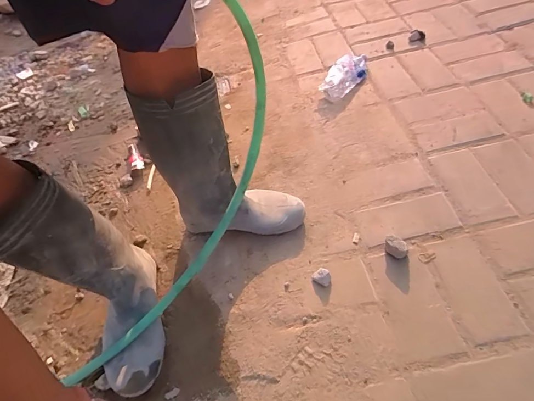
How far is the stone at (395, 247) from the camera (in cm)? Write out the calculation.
Opposite edges: (396, 236), (396, 258)
True size ≈ 4.3 cm
Size in the image = 258 - 236 = 22 px
Focal length ≈ 340 px
Distance = focal length * true size / size in the image = 340 * 4.3 / 22 = 66.5 cm
